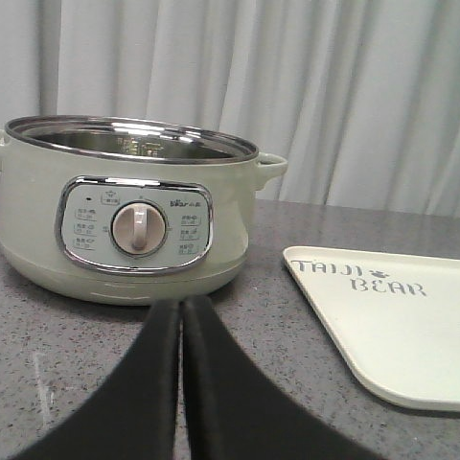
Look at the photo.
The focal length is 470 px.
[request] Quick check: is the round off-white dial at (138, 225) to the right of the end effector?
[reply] No.
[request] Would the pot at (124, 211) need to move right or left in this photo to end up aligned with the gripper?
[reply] right
